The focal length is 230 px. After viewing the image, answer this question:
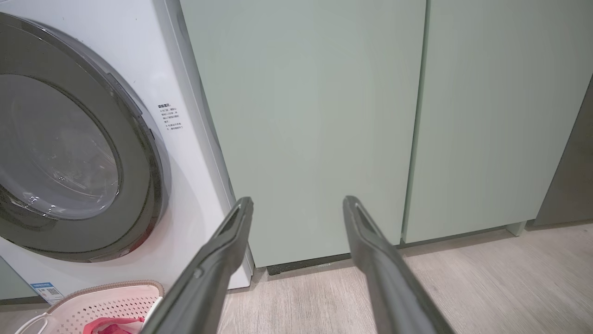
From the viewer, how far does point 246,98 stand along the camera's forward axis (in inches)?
16.95

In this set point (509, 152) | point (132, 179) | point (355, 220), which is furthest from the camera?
point (509, 152)

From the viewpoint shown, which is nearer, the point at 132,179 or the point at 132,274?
the point at 132,179

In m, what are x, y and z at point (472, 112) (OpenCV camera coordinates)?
(0.388, -0.164, 0.490)

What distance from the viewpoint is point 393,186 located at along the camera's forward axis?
0.56m

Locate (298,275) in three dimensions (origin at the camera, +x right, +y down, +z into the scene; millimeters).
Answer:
(4, 282, 717)

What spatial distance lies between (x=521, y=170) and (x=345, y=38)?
58.2 centimetres

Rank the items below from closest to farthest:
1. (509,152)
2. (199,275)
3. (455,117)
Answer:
(199,275) < (455,117) < (509,152)

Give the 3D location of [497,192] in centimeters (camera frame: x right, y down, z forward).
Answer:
(54.9, 1.6, 60.5)

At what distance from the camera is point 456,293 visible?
0.59 m

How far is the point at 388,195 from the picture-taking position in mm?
574

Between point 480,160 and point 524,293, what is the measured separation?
36.9 cm

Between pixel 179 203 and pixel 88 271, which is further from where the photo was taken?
pixel 88 271

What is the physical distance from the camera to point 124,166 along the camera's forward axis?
0.43 metres

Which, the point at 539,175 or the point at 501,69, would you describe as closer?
the point at 501,69

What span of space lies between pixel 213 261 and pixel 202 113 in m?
0.43

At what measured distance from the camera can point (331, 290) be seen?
25.87 inches

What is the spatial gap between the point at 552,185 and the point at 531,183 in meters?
0.09

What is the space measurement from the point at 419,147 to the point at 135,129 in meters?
0.58

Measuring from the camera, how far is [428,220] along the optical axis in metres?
0.63

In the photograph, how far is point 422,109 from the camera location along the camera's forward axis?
0.48 metres

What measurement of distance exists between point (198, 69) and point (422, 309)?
1.585 feet

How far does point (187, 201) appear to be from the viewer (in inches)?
19.92
